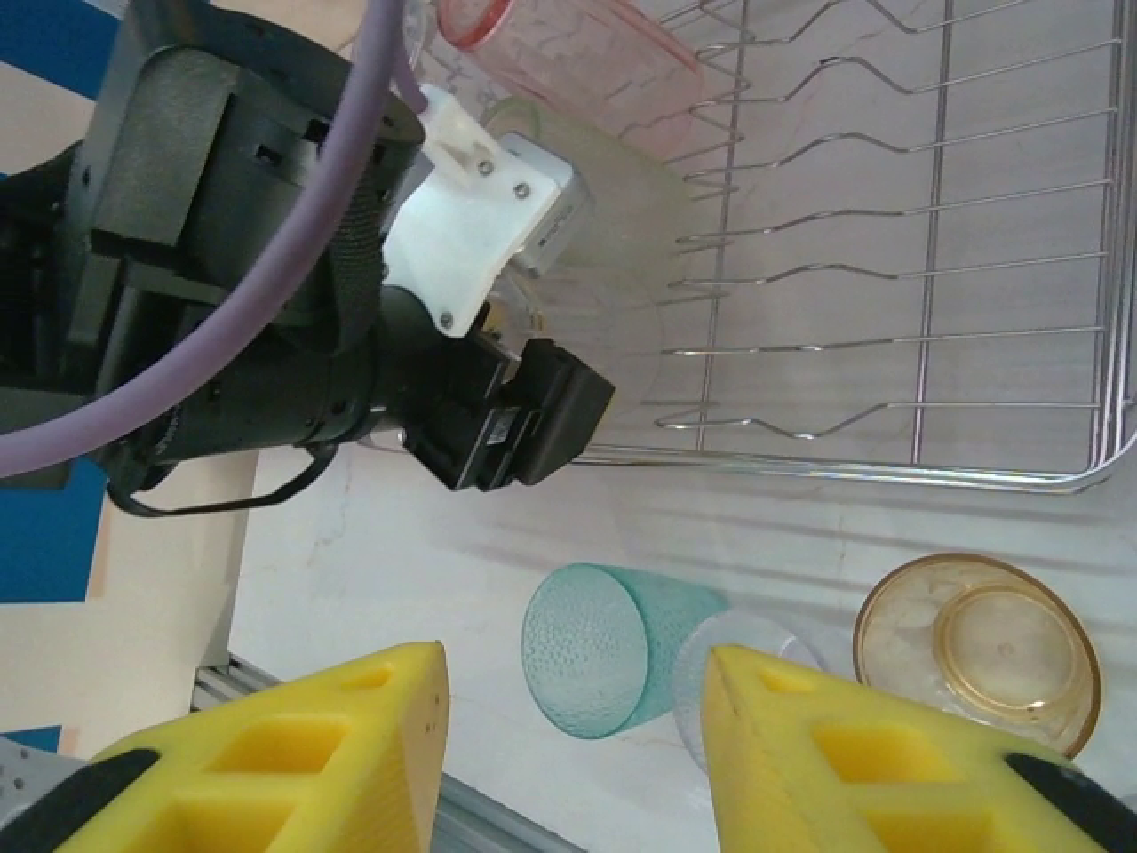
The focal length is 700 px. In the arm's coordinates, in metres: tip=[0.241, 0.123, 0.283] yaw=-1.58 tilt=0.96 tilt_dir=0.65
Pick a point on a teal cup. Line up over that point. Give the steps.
Teal cup: at (606, 629)
Where the gripper would land: (992, 622)
Gap right in the image ~ -0.132 m
Gap up in the image ~ -0.004 m
Image right, in the arm's axes = (cos(yaw), sin(yaw)) = (cos(-1.58), sin(-1.58)) = (-0.009, -1.000)
Image up, in the arm's axes = (-sin(yaw), cos(yaw)) = (1.000, -0.009)
Move = gap right * image right + gap up * image up = -0.132 * (-0.009, -1.000) + (-0.004) * (1.000, -0.009) = (-0.003, 0.132) m
New position = tip + move = (0.241, 0.123) + (-0.003, 0.132) = (0.238, 0.255) m
Distance to move = sqrt((-0.003)**2 + 0.132**2) = 0.132 m
Lined up before the move (within 0.02 m)? 0.132 >= 0.02, so no
